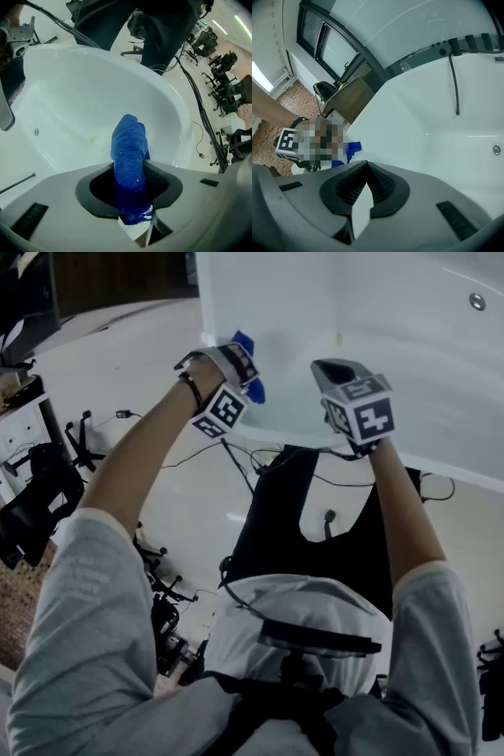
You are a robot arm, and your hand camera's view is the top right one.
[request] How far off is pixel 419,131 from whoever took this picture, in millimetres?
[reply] The depth is 463 millimetres.
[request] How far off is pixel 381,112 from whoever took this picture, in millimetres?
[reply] The depth is 374 millimetres.
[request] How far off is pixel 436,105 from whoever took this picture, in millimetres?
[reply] The depth is 354 millimetres.
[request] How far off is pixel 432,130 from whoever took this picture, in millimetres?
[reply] The depth is 447 millimetres.
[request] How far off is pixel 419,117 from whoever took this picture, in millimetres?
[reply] The depth is 453 millimetres.
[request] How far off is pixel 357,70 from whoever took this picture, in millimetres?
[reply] The depth is 1001 millimetres.
